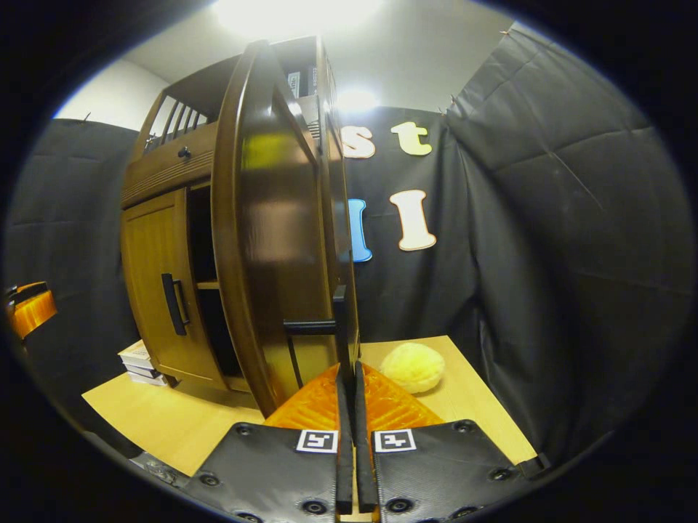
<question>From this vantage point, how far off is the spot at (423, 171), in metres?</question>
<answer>~1.126 metres</answer>
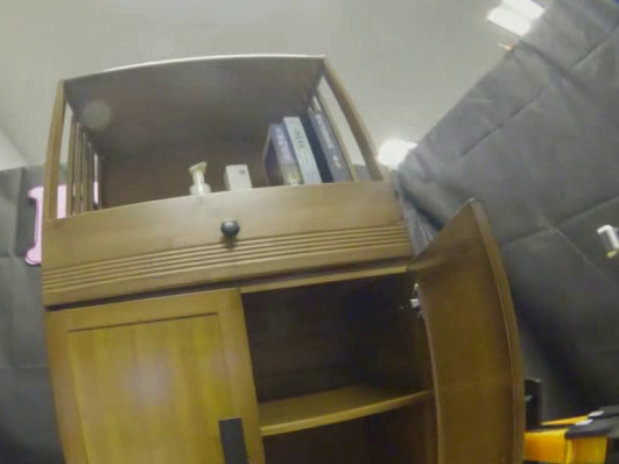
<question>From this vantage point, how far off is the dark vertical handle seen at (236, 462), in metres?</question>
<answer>~0.386 metres</answer>
